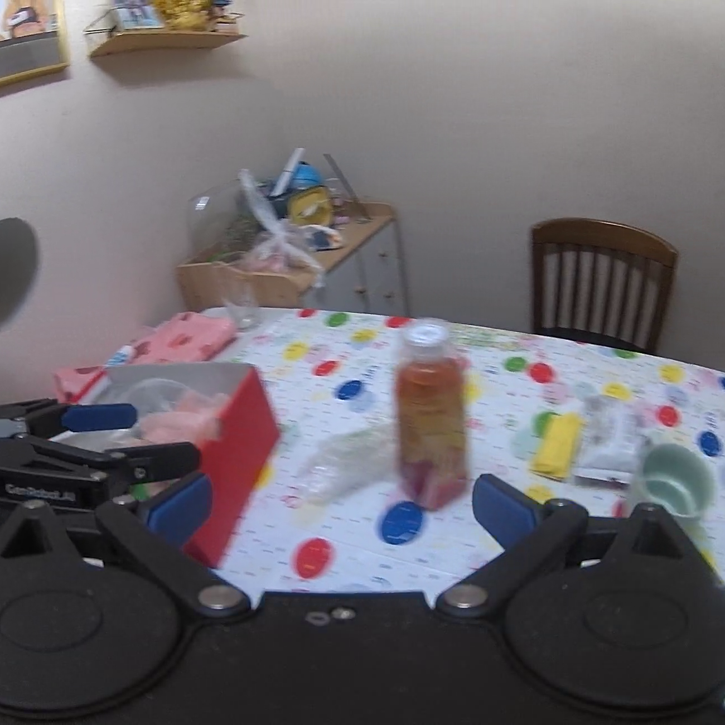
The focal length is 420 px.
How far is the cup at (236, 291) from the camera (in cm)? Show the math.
Real size ~ 7.2 cm
Endpoints: (220, 295), (255, 287)
Size in pixels = sqrt((255 - 220)**2 + (295 - 287)**2) = 36 px
Depth = focal length * real size / size in pixels = 420 * 7.2 / 36 = 84.0 cm
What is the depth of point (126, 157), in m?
0.758
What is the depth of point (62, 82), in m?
0.545
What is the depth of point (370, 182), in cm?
124.1
